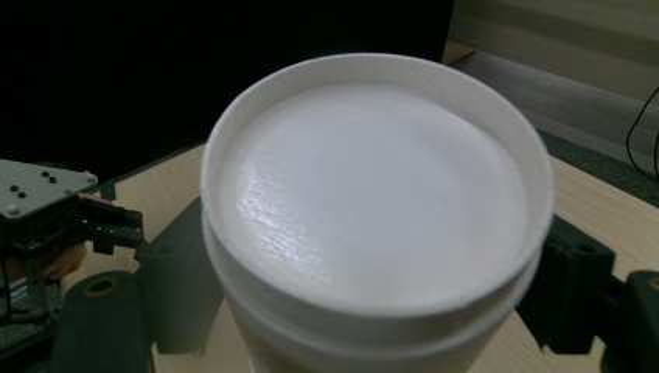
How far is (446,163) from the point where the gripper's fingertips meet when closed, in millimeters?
42

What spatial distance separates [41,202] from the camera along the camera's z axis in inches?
9.81

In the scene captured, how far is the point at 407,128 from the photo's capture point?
0.268ft

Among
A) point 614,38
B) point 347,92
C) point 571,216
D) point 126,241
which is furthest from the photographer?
point 614,38

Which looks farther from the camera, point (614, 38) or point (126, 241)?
point (614, 38)

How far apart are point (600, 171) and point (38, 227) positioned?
1819 mm

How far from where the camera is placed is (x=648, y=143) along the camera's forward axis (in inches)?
52.02

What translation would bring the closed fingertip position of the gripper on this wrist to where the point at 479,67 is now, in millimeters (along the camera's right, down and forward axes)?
(761, -612, 1604)

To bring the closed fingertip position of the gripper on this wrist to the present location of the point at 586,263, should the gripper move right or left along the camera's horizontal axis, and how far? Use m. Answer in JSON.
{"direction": "right", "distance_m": 0.042}

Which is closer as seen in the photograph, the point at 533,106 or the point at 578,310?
the point at 578,310

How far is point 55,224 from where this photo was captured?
10.84 inches

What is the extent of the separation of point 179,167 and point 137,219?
218 millimetres

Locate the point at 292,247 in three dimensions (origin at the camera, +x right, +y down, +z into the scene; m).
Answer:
(-0.007, 0.012, 0.064)

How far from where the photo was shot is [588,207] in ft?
1.30

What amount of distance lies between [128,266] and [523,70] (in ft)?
5.73

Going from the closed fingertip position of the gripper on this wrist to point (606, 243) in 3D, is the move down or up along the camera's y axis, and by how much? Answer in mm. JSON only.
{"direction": "down", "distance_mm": 55}

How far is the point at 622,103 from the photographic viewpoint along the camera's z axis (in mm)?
1331

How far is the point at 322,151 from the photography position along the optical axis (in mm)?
78

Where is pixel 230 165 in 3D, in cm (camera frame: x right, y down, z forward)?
(-2.2, -0.5, 7.5)

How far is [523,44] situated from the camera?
1.47 metres

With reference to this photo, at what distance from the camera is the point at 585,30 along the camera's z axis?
1275 mm

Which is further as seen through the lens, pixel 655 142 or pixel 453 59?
pixel 453 59

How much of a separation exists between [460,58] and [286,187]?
1.92 meters

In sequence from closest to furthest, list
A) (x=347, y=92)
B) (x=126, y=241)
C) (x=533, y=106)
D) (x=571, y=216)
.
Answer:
(x=347, y=92) → (x=126, y=241) → (x=571, y=216) → (x=533, y=106)

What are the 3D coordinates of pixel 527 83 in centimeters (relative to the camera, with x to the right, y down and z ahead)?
(93.3, -48.3, 157.4)

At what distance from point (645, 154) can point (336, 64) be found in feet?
5.87

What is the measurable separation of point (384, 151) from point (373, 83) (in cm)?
2.3
